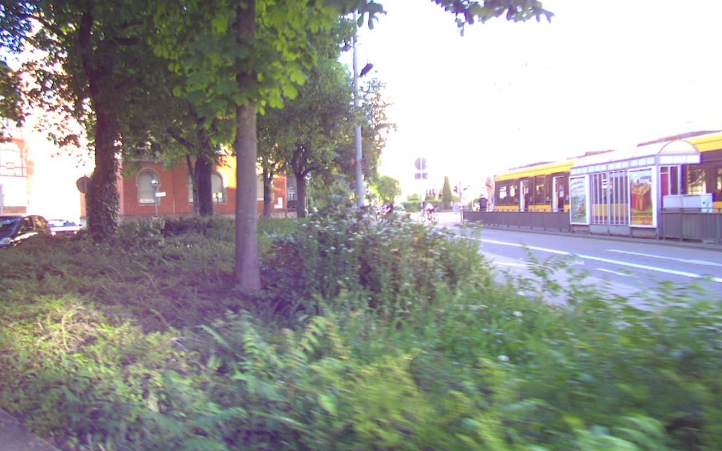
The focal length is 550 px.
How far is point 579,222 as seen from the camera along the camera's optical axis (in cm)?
2230

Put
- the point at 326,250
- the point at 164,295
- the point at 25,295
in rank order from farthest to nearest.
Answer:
the point at 326,250 → the point at 164,295 → the point at 25,295

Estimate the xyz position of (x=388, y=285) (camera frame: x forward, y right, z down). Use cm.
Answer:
(621, 30, 65)

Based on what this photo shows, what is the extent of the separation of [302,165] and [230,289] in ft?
79.8

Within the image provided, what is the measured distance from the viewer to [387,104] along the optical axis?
106 feet

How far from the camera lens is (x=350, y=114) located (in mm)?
14315

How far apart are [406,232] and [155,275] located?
3144 mm

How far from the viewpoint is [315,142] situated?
1467 cm

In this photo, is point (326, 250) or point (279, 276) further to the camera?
point (326, 250)

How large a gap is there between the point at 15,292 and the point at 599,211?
19883 mm

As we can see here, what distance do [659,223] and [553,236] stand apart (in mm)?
4452

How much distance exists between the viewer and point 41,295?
5.28 m

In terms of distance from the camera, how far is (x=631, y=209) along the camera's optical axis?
19009mm

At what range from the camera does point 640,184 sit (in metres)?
18.5

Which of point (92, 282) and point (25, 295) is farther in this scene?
point (92, 282)

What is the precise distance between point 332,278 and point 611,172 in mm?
17279

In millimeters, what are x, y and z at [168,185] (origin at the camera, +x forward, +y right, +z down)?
(42059, -15108, -3042)

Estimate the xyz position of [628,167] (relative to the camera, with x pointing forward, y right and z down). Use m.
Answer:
(19.10, 8.73, -1.87)

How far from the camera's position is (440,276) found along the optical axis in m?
6.18

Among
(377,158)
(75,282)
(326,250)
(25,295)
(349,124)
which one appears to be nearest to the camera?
(25,295)

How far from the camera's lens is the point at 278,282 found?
5948 mm

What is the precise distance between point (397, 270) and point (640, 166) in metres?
15.1

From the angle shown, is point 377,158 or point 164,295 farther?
point 377,158
